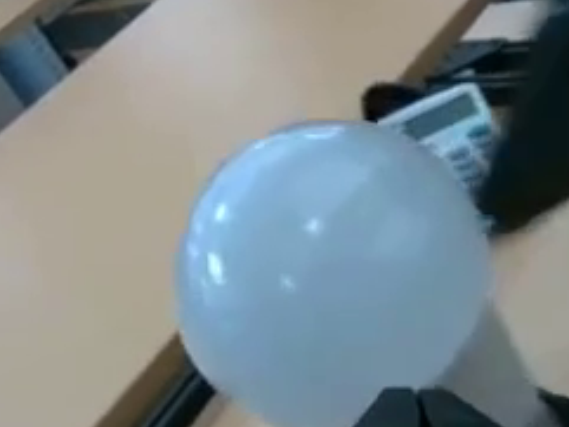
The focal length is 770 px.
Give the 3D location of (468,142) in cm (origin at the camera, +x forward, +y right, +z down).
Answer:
(62.5, 15.2, -5.7)

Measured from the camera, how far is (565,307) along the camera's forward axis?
474mm

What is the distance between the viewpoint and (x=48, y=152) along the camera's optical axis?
1.14m

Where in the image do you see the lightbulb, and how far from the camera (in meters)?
(331,272), 0.105 meters

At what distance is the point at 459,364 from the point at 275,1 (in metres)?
1.15

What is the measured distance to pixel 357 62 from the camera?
2.917 ft

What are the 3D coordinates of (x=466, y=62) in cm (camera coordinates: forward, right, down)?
(73.5, 17.5, -14.3)

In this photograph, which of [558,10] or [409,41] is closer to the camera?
[558,10]

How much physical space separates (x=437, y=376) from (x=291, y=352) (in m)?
0.02

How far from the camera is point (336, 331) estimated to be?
0.11 m

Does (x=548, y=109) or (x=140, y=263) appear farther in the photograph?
(x=140, y=263)

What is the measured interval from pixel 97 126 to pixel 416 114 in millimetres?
599

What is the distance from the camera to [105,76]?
1.29 m

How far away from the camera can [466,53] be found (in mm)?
759

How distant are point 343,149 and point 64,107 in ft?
3.99

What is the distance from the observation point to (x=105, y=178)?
0.97 meters

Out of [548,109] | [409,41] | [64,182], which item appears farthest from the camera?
[64,182]

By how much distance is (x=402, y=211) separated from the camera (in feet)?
0.35
